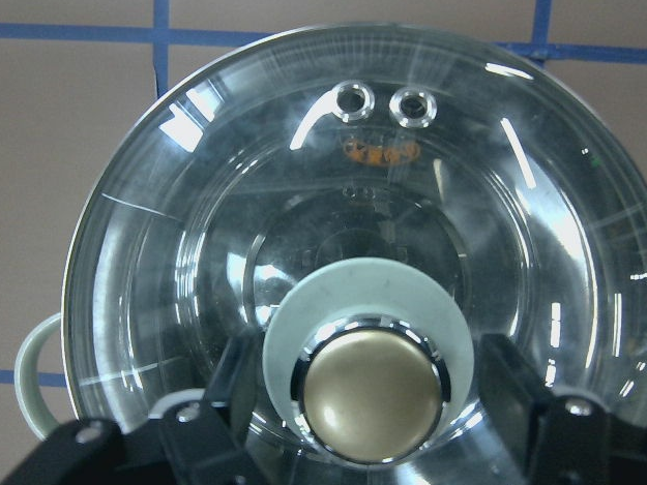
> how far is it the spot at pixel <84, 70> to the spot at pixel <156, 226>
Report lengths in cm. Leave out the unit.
19.2
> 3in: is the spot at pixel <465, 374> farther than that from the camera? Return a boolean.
true
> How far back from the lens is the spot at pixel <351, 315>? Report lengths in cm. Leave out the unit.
13.7
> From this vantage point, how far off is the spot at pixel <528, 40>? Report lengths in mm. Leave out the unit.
305
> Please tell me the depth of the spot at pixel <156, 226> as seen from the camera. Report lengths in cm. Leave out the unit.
19.2
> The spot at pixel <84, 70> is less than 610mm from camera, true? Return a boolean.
true
